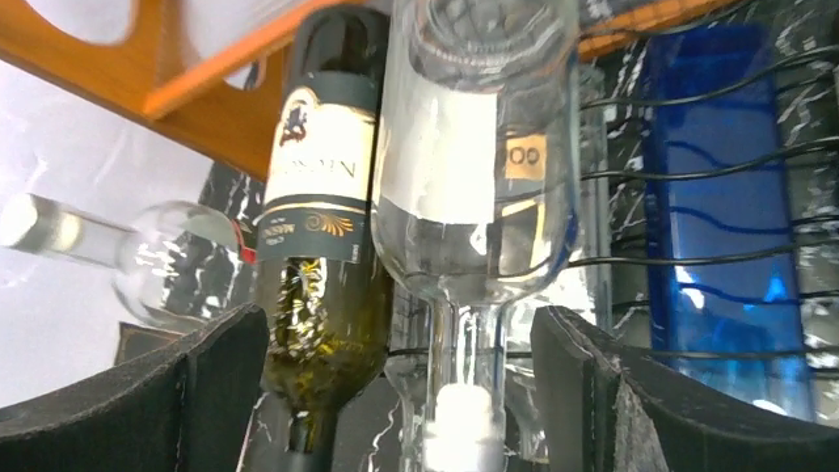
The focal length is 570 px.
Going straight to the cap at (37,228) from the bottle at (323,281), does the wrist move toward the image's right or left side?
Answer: left
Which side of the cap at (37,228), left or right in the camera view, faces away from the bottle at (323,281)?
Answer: left
